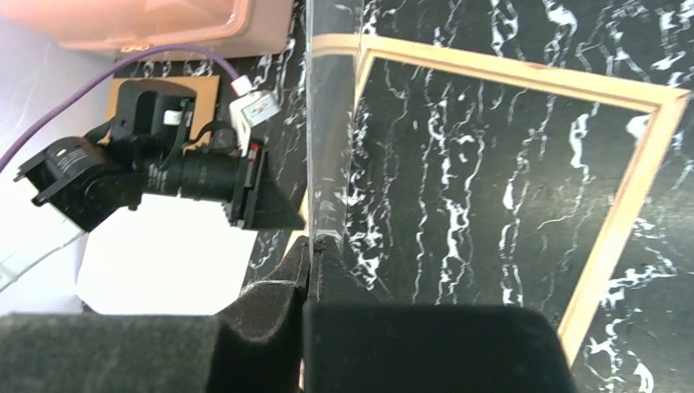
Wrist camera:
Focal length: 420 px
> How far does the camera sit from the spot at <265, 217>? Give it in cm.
Estimated at 47.3 cm.
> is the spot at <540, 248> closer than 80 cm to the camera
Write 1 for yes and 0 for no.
1
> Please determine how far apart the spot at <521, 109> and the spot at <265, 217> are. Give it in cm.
30.0 cm
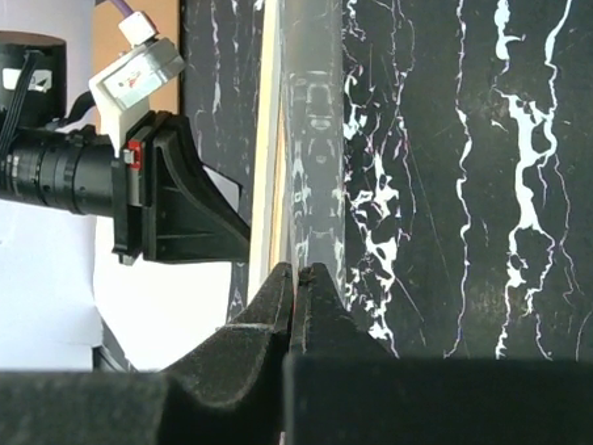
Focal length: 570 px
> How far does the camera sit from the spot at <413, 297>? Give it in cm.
Estimated at 32.2 cm.
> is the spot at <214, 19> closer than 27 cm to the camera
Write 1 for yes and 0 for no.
0
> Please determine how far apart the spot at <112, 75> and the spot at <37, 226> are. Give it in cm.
53.2 cm
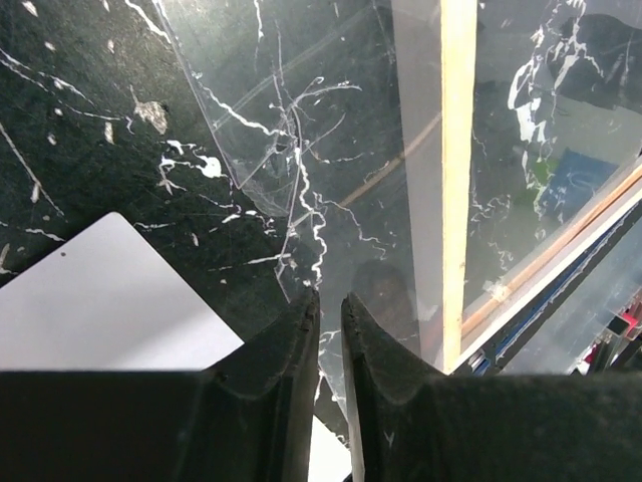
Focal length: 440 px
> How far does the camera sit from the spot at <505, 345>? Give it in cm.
Estimated at 40.4 cm.
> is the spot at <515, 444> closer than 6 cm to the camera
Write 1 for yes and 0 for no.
1
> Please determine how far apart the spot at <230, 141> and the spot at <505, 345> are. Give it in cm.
36.8 cm
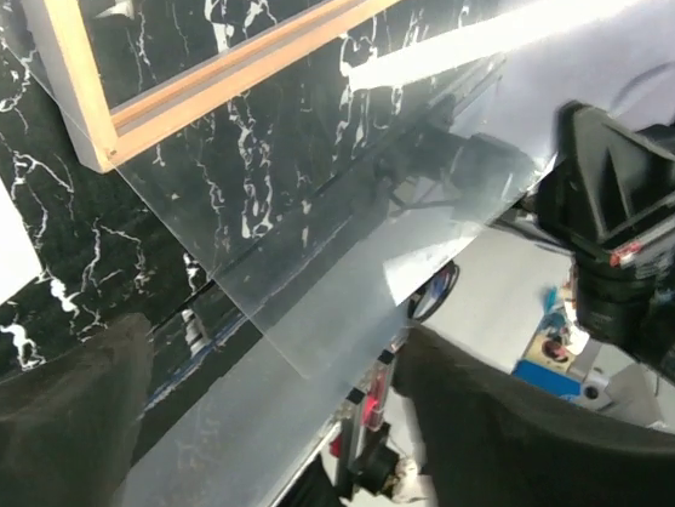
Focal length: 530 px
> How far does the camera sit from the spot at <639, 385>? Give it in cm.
Estimated at 91.0 cm.
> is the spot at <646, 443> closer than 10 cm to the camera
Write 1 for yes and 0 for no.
1
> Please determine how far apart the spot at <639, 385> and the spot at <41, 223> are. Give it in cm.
94.5 cm
